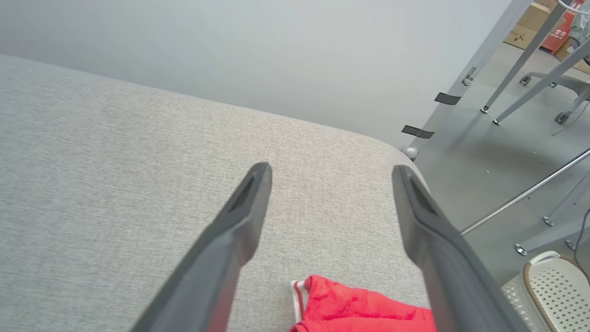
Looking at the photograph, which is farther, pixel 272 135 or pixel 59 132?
pixel 272 135

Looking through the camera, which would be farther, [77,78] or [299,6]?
[299,6]

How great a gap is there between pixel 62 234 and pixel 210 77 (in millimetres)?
396

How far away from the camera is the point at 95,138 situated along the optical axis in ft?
1.046

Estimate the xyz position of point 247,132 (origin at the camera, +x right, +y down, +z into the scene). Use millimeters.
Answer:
(-59, -42, 387)

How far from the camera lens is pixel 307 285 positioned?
0.789 feet

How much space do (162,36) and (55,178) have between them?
1.141 ft

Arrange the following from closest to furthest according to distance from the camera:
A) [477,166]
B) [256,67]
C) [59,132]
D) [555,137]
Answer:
[59,132]
[256,67]
[477,166]
[555,137]

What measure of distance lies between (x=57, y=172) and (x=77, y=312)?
129 millimetres

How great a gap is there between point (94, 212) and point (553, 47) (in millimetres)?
3505

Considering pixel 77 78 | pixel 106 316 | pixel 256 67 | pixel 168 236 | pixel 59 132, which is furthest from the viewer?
pixel 256 67

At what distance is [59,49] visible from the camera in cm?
57.7

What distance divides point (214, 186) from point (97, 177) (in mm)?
103

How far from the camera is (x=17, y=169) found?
0.274 m

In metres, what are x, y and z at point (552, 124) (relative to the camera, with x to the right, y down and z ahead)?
(1.418, -0.224, 1.530)

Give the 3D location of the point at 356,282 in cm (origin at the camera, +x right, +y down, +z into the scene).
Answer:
(5.7, 10.8, 28.5)

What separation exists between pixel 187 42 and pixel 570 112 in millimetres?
1984

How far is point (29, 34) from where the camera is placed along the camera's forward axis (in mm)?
563

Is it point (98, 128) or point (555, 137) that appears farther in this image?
point (555, 137)

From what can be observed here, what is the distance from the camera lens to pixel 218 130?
14.84 inches

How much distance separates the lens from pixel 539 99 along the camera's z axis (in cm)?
171.3

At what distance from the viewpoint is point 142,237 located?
10.37 inches

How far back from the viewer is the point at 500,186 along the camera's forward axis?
1.097m
